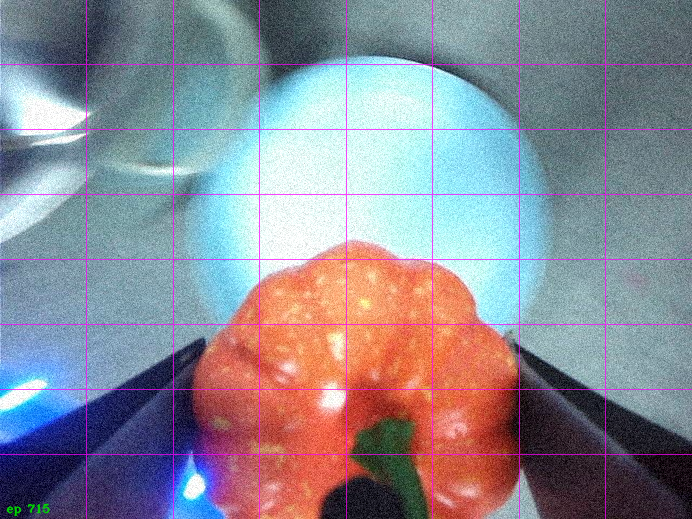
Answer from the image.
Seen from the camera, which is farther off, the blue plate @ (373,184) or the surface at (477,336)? the blue plate @ (373,184)
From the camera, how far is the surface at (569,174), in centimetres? about 30.6 cm
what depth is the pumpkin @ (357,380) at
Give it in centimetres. about 10.3 cm
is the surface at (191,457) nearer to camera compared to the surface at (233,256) yes
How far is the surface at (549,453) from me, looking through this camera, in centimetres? about 10.6 cm
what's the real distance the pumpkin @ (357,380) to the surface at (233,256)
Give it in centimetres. about 22.1 cm
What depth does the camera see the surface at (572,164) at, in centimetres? about 30.6 cm
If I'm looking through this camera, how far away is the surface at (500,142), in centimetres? about 28.7 cm
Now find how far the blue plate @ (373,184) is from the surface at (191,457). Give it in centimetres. about 21.6 cm
